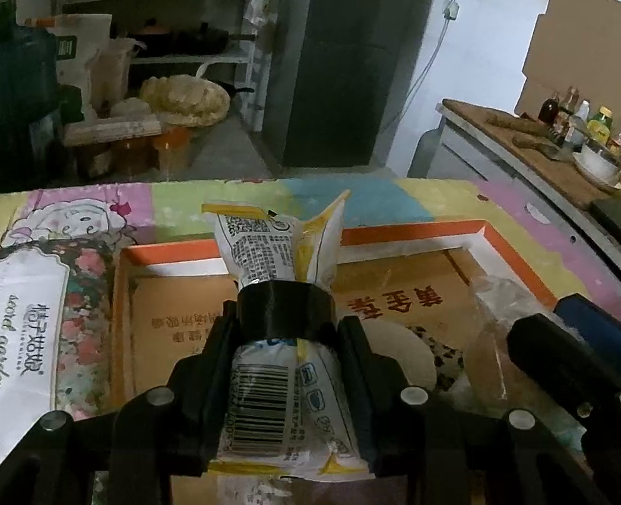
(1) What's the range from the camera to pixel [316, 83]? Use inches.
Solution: It's roughly 67.7 in from the lens.
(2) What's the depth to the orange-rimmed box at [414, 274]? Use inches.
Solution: 11.0 in.
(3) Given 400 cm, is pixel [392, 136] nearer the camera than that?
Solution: Yep.
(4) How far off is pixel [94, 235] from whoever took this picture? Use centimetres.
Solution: The depth is 24.6 cm.
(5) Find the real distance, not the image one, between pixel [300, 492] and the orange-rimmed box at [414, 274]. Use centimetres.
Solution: It comes to 19.0 cm.
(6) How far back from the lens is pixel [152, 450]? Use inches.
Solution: Depth: 2.4 in.
